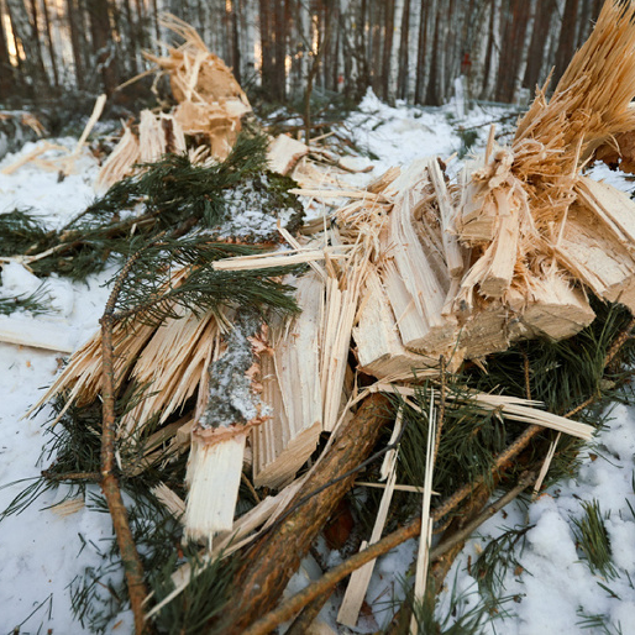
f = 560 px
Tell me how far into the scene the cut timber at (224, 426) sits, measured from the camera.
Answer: It's 80.4cm away.
